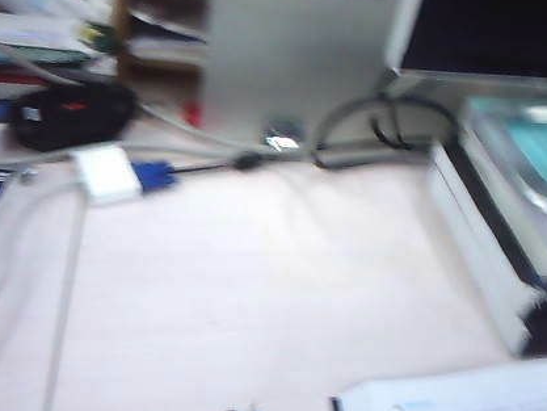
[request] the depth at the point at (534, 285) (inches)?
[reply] 17.1 in.
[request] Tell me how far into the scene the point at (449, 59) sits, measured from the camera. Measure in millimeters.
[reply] 386 mm.
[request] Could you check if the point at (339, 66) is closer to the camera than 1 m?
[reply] Yes.
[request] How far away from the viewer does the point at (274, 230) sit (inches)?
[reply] 20.4 in.
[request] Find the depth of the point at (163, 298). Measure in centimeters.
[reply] 44.4 cm.
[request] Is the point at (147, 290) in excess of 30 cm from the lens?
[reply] Yes.
